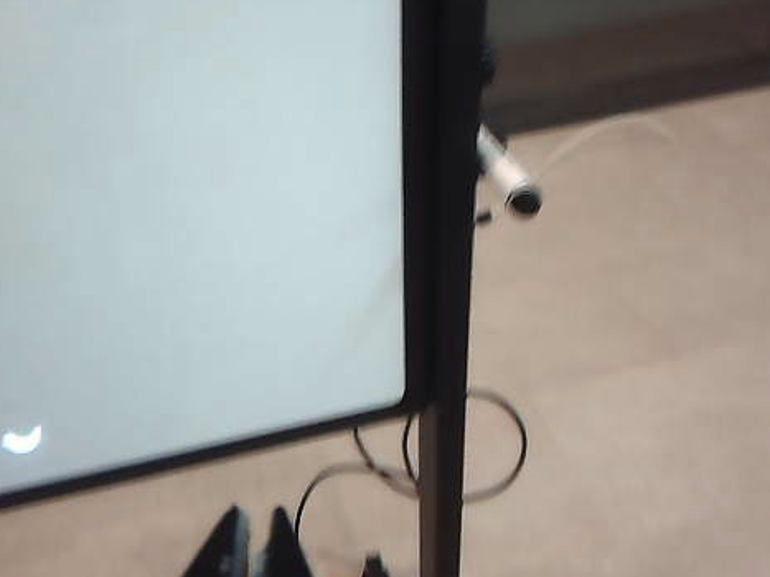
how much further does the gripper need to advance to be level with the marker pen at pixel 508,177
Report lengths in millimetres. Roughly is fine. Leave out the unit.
268
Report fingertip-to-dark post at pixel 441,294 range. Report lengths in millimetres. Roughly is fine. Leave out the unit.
343
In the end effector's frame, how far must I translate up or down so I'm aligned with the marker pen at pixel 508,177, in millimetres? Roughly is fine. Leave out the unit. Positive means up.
-91
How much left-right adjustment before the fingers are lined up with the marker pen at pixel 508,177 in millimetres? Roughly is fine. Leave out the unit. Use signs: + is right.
+93
